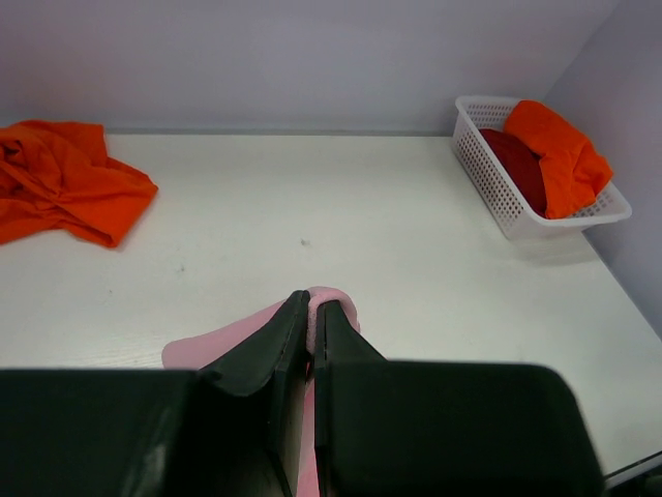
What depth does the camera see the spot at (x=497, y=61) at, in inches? 32.6 in
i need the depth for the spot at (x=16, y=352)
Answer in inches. 18.2 in
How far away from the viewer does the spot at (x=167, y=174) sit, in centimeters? 66.1 cm
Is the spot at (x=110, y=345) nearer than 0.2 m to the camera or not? no
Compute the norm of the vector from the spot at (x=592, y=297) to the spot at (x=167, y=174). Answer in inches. 31.3 in
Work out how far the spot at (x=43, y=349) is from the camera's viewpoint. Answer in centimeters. 47.1 cm
